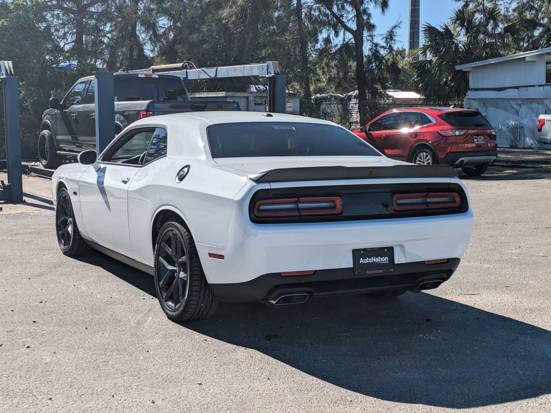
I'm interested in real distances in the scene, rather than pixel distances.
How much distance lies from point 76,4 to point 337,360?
980 inches

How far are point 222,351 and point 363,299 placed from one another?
1.67m

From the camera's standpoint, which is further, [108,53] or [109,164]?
[108,53]

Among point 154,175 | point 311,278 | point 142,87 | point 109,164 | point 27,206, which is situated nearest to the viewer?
point 311,278

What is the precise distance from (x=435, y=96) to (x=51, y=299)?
26494mm

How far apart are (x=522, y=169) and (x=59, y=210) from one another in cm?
1329

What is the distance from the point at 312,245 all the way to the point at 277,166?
2.24 feet

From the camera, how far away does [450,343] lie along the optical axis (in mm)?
4438

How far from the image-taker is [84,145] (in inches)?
553

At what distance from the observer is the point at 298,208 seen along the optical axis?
4180mm

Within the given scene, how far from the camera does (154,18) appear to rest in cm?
2614

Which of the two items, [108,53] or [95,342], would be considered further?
[108,53]

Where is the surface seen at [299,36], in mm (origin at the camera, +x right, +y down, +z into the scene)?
(1021, -7368, 28422)

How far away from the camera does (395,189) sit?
4449 mm

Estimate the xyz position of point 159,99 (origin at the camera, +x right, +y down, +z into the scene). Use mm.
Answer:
(-2322, -2136, 13164)

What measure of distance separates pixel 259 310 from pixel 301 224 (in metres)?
1.28

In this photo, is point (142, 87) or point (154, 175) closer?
point (154, 175)

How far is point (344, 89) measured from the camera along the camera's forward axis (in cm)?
2909

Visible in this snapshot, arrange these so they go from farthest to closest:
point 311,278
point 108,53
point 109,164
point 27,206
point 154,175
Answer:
point 108,53, point 27,206, point 109,164, point 154,175, point 311,278

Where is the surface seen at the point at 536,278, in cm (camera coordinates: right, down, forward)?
(244, 68, 614)

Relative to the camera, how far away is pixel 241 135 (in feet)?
17.3

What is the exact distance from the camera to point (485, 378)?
3836mm

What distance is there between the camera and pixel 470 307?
527cm
